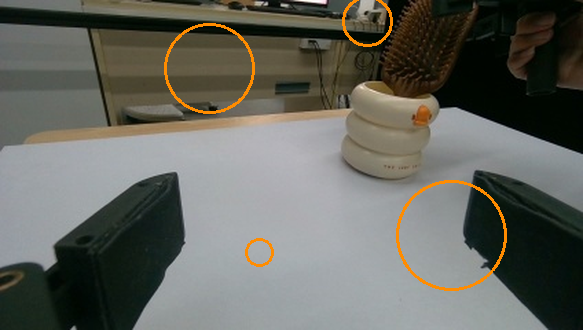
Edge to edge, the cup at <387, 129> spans 10cm.
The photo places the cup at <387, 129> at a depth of 33cm.
